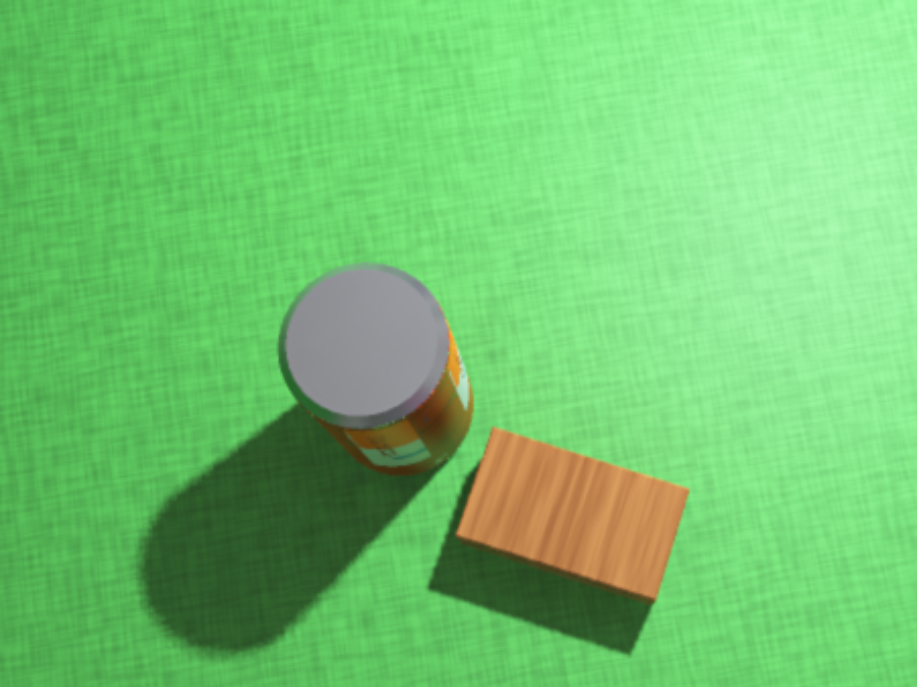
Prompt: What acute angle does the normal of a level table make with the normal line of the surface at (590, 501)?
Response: 0 deg

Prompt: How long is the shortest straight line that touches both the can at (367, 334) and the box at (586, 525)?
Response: 14 mm

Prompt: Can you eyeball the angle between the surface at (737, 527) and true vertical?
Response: 90 deg

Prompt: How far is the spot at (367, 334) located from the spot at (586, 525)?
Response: 137 mm

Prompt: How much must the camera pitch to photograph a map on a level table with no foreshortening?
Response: 16 deg

